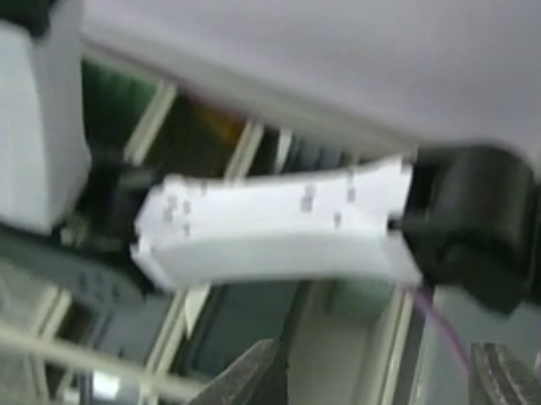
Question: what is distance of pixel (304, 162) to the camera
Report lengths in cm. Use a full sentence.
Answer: The distance between the lens and pixel (304, 162) is 259.5cm.

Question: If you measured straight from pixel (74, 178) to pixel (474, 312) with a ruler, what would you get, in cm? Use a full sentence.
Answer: Taking depth into account, pixel (74, 178) and pixel (474, 312) are 46.0cm apart.

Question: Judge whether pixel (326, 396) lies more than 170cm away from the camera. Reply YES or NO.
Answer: YES

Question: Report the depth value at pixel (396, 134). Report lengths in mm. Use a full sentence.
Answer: In camera coordinates, pixel (396, 134) has a depth of 828mm.

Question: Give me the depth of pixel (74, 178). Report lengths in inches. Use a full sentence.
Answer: The distance from the camera to pixel (74, 178) is 21.4in.

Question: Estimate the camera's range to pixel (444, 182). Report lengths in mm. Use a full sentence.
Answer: Measured from the camera, pixel (444, 182) is 453mm away.

